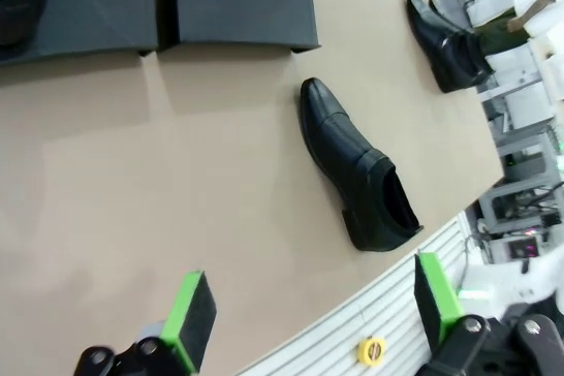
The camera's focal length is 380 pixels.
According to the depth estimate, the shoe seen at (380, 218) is 48 cm from the camera.
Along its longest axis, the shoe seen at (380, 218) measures 27 cm.
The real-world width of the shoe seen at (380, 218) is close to 8 cm.
